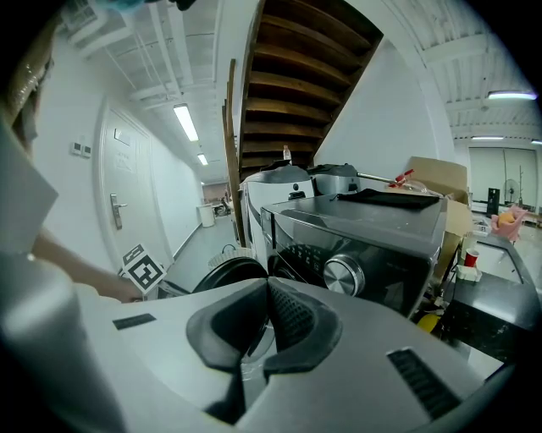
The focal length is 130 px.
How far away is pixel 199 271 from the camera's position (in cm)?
158.4

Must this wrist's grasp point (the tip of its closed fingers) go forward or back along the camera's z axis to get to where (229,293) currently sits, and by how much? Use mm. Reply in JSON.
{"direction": "back", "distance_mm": 30}

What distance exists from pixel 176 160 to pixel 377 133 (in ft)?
12.916

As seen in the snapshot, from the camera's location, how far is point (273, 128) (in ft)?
4.598

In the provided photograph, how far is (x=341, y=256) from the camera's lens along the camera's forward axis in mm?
167

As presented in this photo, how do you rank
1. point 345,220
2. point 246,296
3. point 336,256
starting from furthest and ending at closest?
point 345,220 > point 336,256 > point 246,296

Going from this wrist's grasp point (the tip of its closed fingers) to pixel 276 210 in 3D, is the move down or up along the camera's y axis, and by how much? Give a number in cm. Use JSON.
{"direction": "up", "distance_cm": 6.7}

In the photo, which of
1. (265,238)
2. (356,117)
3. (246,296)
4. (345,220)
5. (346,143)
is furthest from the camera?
(346,143)

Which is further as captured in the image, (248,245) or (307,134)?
(307,134)

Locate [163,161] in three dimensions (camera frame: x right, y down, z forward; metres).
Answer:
(-2.100, -1.038, 2.006)

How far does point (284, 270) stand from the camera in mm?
387

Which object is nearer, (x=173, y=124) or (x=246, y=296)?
(x=246, y=296)

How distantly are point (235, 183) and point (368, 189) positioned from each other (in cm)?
164.6

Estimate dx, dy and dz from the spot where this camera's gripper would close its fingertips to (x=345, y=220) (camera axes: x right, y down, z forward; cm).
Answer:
(15.1, -4.1, 11.7)

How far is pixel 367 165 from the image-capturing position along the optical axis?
4.074ft

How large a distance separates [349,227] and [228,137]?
6.623ft

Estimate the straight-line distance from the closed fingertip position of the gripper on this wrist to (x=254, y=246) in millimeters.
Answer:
1024

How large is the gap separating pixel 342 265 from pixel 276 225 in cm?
26.3

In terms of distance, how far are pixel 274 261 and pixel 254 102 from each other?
1459 mm

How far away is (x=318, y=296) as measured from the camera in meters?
0.072

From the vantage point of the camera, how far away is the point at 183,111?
132.9 cm

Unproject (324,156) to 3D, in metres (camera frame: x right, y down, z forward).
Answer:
(0.853, -0.895, 1.780)

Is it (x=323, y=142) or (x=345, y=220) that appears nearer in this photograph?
(x=345, y=220)

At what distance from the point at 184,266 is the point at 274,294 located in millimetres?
2232

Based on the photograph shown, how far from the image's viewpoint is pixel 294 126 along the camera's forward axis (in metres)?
1.480

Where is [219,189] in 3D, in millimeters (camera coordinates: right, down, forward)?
(-1768, -906, 4382)

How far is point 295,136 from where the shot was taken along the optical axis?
62.09 inches
